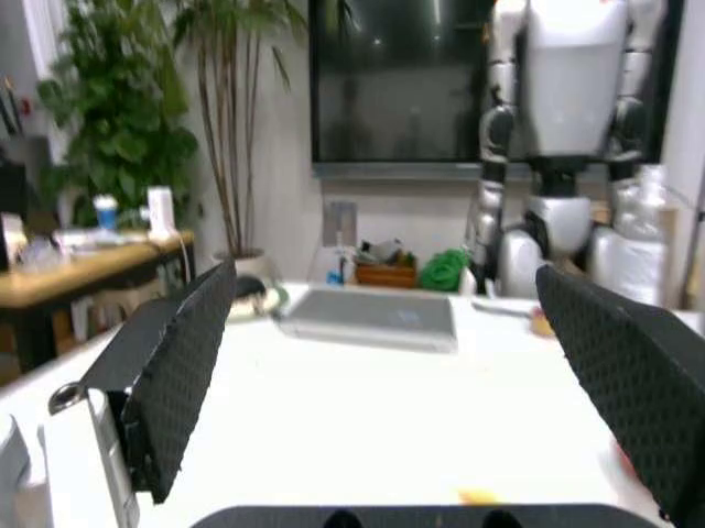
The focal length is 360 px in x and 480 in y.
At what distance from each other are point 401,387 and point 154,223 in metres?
1.39

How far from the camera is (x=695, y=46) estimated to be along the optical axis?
1.71m

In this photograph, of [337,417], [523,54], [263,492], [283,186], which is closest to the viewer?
[263,492]

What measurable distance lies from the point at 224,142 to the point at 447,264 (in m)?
1.56

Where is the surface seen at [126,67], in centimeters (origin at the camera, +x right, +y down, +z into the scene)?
(-137.4, -92.5, 219.3)

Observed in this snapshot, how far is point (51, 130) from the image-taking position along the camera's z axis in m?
2.37

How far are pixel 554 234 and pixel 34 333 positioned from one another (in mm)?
1364

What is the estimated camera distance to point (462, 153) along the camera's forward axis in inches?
82.62

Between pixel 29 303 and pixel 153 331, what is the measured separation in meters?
1.19

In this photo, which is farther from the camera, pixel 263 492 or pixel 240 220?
pixel 240 220

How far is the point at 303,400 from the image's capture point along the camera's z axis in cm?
48.5

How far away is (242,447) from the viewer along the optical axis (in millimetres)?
412

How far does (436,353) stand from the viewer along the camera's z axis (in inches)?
23.01

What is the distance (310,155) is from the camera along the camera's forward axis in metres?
2.44

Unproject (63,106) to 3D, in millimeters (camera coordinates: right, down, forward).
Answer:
(-1723, -729, 2143)

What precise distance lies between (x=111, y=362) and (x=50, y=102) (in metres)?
2.81

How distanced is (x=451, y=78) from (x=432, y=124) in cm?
21.6

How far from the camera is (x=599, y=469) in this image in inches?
14.82

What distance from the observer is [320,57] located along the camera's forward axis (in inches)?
86.04

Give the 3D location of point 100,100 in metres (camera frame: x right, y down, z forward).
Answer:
(-1.481, -0.746, 2.121)

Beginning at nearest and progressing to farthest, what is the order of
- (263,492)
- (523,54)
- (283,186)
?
(263,492), (523,54), (283,186)

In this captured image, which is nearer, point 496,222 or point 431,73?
point 496,222

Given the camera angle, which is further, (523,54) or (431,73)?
(431,73)
